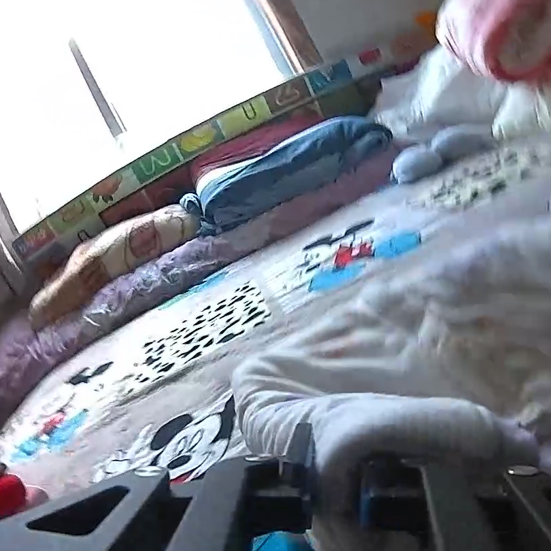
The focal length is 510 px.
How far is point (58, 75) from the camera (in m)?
1.52
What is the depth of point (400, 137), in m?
1.32
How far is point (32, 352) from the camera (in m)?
1.26
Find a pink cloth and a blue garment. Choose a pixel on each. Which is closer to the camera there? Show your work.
Pink cloth: pixel (532, 13), depth ≈ 80.5 cm
Blue garment: pixel (332, 147), depth ≈ 131.3 cm
Depths: 80.5 < 131.3
Answer: pink cloth
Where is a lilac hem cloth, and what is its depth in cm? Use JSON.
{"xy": [22, 354], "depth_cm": 129.2}
